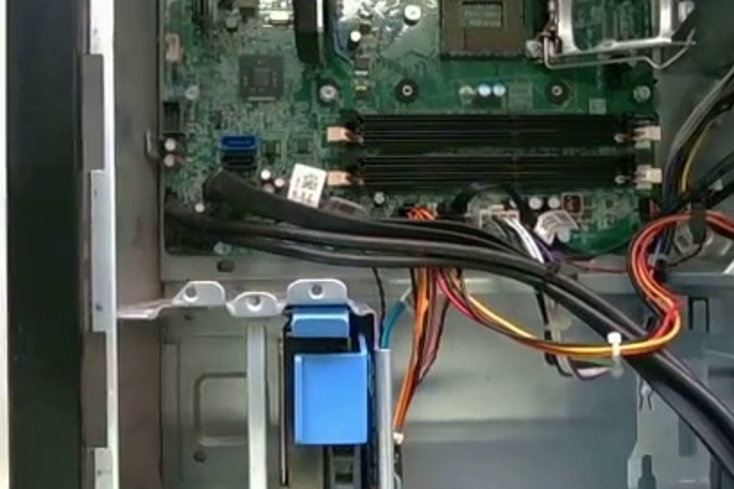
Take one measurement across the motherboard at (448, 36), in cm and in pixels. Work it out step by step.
Real span ≈ 23.0 cm
Opposite edges: (162, 36), (625, 36)
Apparent span = 625 - 162 = 463 px
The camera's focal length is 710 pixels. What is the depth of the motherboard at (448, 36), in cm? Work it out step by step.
Distance = focal length * real span / apparent span = 710 * 23.0 / 463 = 35.3 cm
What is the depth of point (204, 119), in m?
0.346
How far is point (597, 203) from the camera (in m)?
0.355
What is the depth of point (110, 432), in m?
0.195
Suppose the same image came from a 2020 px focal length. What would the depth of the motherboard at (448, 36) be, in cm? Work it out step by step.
Distance = focal length * real span / apparent span = 2020 * 23.0 / 463 = 100.3 cm
